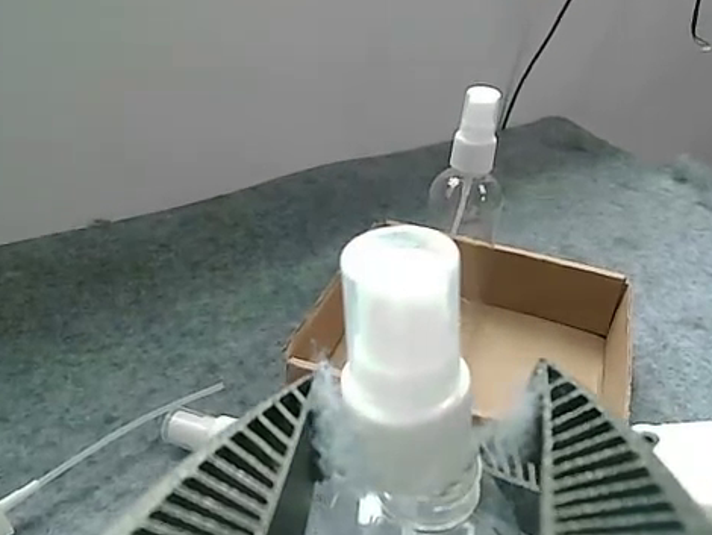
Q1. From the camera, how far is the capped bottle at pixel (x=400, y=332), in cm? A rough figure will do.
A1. The depth is 11 cm.

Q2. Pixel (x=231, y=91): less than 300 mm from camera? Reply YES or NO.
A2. NO

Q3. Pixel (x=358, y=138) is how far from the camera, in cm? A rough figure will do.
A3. 61 cm.

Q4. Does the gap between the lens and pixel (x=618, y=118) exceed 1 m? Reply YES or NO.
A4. NO

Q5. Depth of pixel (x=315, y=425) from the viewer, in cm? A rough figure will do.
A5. It's roughly 12 cm from the lens.

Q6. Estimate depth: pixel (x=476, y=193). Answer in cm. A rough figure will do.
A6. It's 38 cm away.

